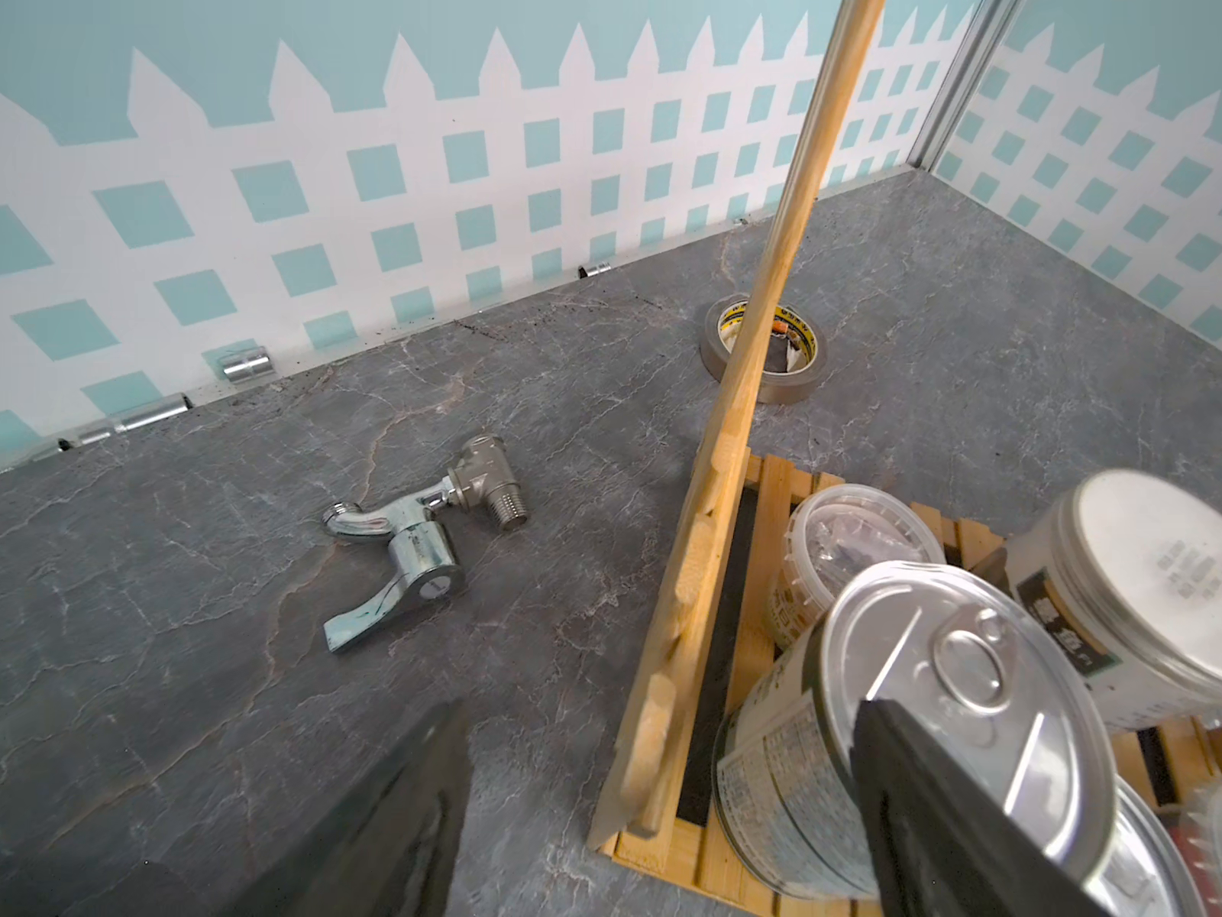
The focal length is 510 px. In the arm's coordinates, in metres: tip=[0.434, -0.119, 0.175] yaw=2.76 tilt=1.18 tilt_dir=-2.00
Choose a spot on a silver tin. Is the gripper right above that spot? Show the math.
Silver tin: at (946, 682)
Where the gripper would land: (612, 829)
Gap right in the picture ≈ 0.081 m
Gap up in the picture ≈ 0.019 m
Picture right, in the arm's axes = (cos(yaw), sin(yaw)) = (cos(2.76), sin(2.76)) = (-0.928, 0.372)
Picture up, in the arm's axes = (-sin(yaw), cos(yaw)) = (-0.372, -0.928)
Move = gap right · picture right + gap up · picture up = 0.081 · (-0.928, 0.372) + 0.019 · (-0.372, -0.928) = (-0.082, 0.012) m
Target = tip + move = (0.434, -0.119) + (-0.082, 0.012) = (0.352, -0.107) m
Distance to move = √((-0.082)² + 0.012²) = 0.083 m
Lined up (within 0.02 m)? 0.083 ≥ 0.02, so no
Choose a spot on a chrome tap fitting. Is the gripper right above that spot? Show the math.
Chrome tap fitting: at (415, 541)
Where the gripper would land: (612, 829)
Gap right in the picture ≈ -0.104 m
Gap up in the picture ≈ 0.105 m
Picture right, in the arm's axes = (cos(yaw), sin(yaw)) = (cos(2.76), sin(2.76)) = (-0.928, 0.372)
Picture up, in the arm's axes = (-sin(yaw), cos(yaw)) = (-0.372, -0.928)
Move = gap right · picture right + gap up · picture up = -0.104 · (-0.928, 0.372) + 0.105 · (-0.372, -0.928) = (0.057, -0.136) m
Target = tip + move = (0.434, -0.119) + (0.057, -0.136) = (0.491, -0.255) m
Distance to move = √(0.057² + (-0.136)²) = 0.147 m
Lined up (within 0.02 m)? 0.147 ≥ 0.02, so no
